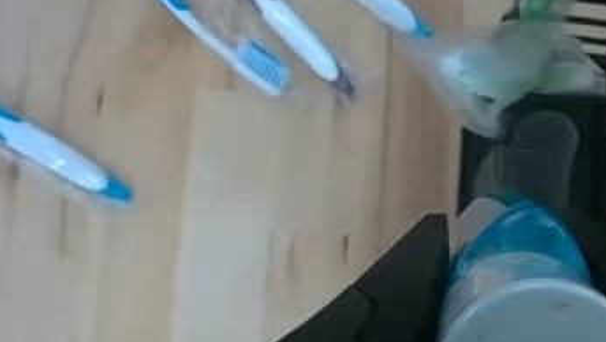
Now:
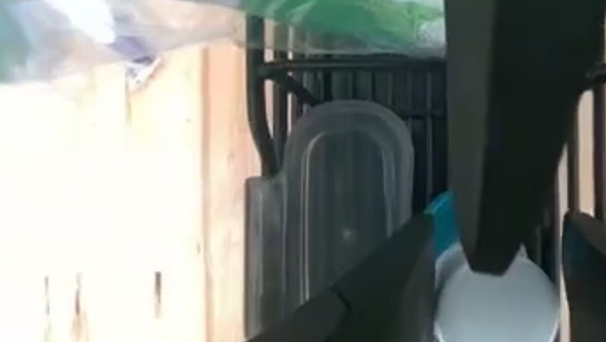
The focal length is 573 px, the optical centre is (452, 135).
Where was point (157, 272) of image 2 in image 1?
[345, 235]
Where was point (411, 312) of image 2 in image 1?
on the gripper
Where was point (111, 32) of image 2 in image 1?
[330, 73]
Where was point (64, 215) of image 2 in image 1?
[287, 192]
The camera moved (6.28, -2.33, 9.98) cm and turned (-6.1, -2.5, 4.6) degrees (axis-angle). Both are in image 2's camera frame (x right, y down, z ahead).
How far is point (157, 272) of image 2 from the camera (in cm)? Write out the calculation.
In image 1: (345, 235)
Lens distortion: small
Without the rotation = (345, 235) rotated by (6.1, 2.5, -4.6) degrees = (378, 180)
Parallax in x = 378 − 157 = 221 px
Pixels from centre = 378 − 452 = -74 px
Depth = (focal length × move right − pixels from centre × move ahead) ÷ parallax = (573 × 6.28 − (-74) × 9.98) ÷ 221 = (3598.44 − (-738.52)) ÷ 221 = 4336.96 ÷ 221 = 19.6 cm
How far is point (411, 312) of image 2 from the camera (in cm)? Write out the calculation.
In image 1: it moves with the camera, so can't triangulate
Depth by eye ≈ 7.6 cm
